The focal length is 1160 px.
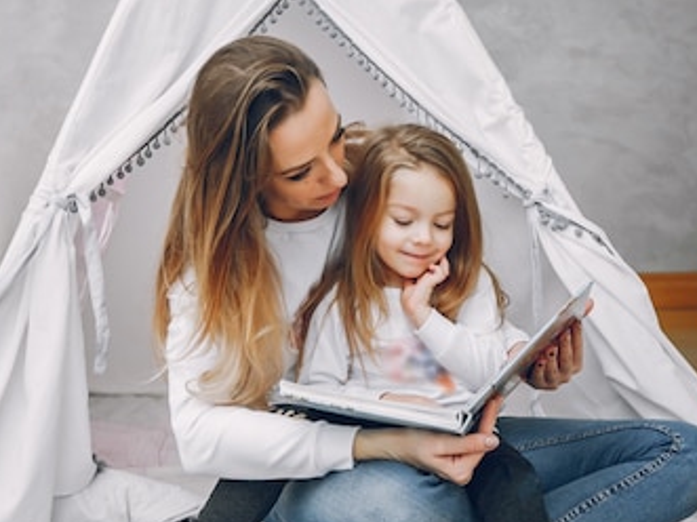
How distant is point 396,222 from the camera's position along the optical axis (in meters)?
1.51

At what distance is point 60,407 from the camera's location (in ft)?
5.77

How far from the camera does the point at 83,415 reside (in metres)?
1.79

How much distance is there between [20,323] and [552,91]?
220 centimetres

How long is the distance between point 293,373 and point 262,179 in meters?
0.28

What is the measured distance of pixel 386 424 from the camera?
1389 millimetres

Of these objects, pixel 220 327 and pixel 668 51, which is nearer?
pixel 220 327

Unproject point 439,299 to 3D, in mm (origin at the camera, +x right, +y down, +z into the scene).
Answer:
(121, 52, 1549)

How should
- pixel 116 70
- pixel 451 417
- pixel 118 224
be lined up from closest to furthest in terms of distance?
pixel 451 417
pixel 116 70
pixel 118 224

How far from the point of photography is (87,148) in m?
1.80

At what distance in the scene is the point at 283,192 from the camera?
4.86 ft

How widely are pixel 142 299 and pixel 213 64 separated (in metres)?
1.09

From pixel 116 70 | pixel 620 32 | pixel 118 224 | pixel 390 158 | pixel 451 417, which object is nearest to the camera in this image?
pixel 451 417

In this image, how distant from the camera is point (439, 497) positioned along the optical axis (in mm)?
1434

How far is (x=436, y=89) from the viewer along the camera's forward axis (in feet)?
6.07

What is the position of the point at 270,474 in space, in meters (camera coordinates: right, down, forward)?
(-0.10, 0.26, 1.42)

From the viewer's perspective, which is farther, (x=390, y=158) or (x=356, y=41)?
(x=356, y=41)

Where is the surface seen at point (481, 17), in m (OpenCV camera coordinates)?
(0.39, -0.72, 3.50)

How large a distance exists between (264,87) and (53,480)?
733 millimetres

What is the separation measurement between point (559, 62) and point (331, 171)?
2.24 meters

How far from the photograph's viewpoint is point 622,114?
356cm

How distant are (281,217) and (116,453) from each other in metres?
0.83
